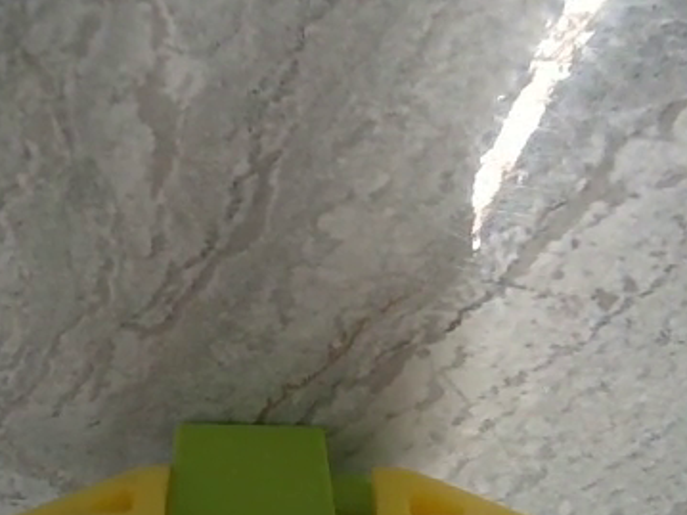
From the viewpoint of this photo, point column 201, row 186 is 8.2 cm away.
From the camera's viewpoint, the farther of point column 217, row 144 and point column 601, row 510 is point column 601, row 510.
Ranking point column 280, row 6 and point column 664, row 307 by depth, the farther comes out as point column 664, row 307.
